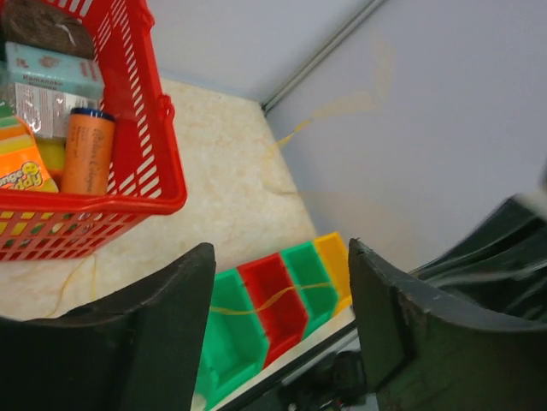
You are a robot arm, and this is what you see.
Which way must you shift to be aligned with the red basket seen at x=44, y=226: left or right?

Left, no doubt.

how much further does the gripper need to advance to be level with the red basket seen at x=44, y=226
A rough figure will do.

119 millimeters ahead.

